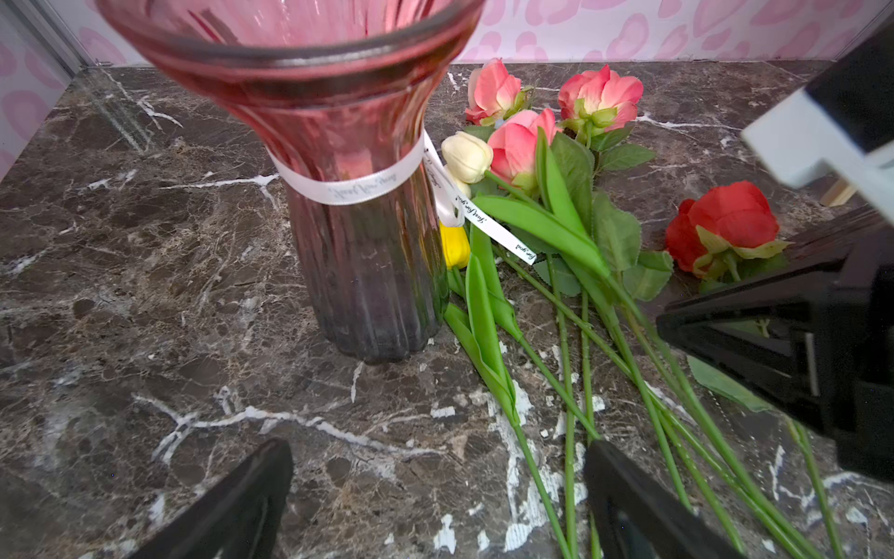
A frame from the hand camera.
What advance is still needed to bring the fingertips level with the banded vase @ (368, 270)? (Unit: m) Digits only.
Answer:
0.073
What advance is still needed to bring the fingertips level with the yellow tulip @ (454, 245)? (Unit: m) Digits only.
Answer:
0.183
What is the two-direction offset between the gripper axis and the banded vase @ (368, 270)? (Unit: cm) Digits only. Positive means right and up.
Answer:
(-3.3, 2.4)
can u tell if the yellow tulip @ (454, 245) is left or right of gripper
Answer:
right
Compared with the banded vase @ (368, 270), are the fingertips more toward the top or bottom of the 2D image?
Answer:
bottom
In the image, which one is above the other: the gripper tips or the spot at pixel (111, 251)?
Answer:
the spot at pixel (111, 251)
